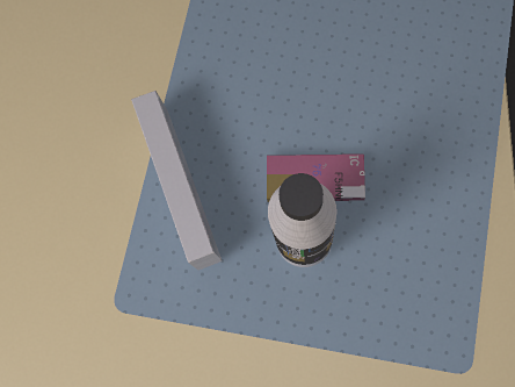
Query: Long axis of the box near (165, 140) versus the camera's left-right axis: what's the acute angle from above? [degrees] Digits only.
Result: 70
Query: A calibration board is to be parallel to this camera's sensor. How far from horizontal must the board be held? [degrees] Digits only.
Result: 17
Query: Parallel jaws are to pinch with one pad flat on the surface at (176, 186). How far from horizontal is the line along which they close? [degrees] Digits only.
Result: 90
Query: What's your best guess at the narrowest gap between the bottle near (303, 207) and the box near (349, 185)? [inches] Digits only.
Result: 0.4
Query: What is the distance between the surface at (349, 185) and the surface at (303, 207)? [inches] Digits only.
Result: 6.0
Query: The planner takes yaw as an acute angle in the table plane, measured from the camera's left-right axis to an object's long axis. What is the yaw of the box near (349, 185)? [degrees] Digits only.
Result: 1
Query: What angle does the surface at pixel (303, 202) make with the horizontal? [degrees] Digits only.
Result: 0
